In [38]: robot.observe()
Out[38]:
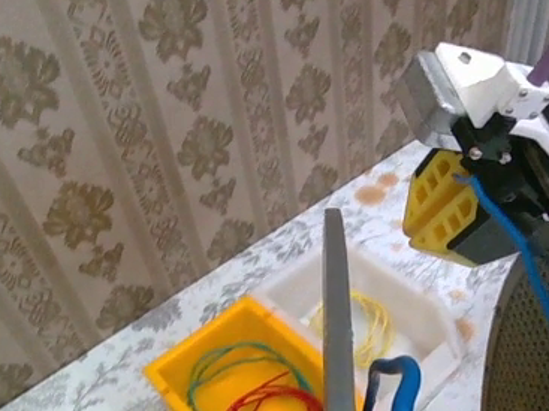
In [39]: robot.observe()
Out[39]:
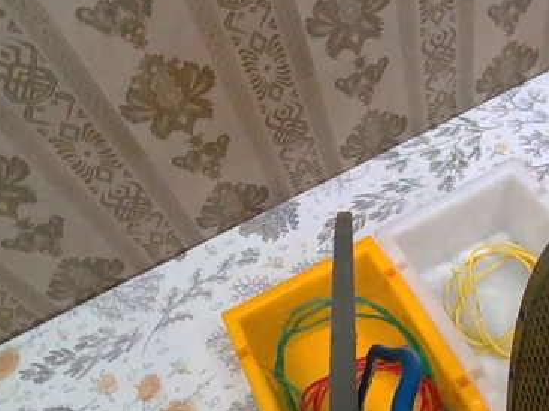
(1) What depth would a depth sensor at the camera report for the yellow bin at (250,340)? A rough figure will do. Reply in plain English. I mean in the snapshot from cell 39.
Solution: About 398mm.
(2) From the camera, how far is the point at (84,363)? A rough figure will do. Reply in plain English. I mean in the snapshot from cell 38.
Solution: It's roughly 626mm from the lens.
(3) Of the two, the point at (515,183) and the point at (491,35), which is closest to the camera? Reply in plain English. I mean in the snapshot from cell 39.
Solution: The point at (515,183), it seems.
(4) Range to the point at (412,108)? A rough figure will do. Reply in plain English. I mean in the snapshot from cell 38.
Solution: Roughly 268mm from the viewpoint.
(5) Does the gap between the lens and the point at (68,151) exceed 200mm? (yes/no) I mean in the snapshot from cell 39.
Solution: Yes.
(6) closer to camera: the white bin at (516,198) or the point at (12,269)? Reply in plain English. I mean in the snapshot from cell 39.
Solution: The nearer one is the white bin at (516,198).
